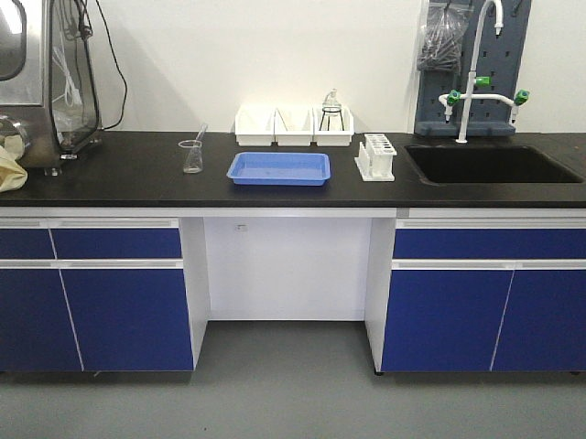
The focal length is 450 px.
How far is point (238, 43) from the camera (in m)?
1.839
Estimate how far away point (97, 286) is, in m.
1.504
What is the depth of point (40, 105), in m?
1.386
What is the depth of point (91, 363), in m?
1.634
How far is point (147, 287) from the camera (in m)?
1.496
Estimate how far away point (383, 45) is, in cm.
183.7
